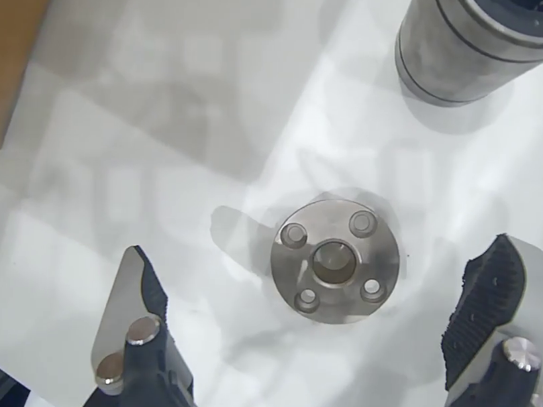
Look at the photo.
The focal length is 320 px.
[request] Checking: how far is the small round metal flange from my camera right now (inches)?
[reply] 5.6 in
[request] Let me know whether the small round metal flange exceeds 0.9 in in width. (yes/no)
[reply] yes
